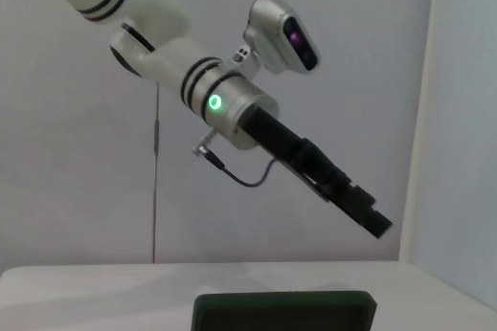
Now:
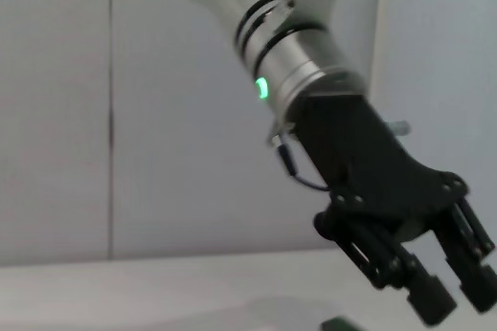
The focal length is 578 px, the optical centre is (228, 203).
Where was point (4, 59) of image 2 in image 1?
[62, 68]
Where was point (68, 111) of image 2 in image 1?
[120, 119]
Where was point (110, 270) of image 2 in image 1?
[151, 274]
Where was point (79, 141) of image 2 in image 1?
[128, 148]
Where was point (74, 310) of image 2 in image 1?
[113, 314]
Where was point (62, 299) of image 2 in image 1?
[103, 302]
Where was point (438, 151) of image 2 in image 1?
[487, 175]
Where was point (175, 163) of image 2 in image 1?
[220, 172]
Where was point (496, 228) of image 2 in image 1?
out of view
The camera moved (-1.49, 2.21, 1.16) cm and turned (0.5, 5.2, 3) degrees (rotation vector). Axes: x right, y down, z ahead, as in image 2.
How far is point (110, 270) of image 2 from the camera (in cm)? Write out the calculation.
Match in image 1: (151, 274)
Lens distortion: small
Corrected for the turn = (151, 274) rotated by (-0.5, -5.2, -3) degrees = (101, 286)
Parallax in y = 286 - 270 = 16 px
Pixels from centre = 286 - 203 = 83 px
Depth = (focal length * move down - pixels from centre * move ahead) / parallax = (578 * 2.21 - 83 * 1.16) / 16 = (1277.38 - 96.28) / 16 = 1181.1 / 16 = 73.8 cm
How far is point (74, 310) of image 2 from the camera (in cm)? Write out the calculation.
Match in image 1: (113, 314)
Lens distortion: small
Corrected for the turn = (113, 314) rotated by (-0.5, -5.2, -3) degrees = (63, 329)
Parallax in y = 329 - 310 = 19 px
Pixels from centre = 329 - 203 = 126 px
Depth = (focal length * move down - pixels from centre * move ahead) / parallax = (578 * 2.21 - 126 * 1.16) / 19 = (1277.38 - 146.16) / 19 = 1131.22 / 19 = 59.5 cm
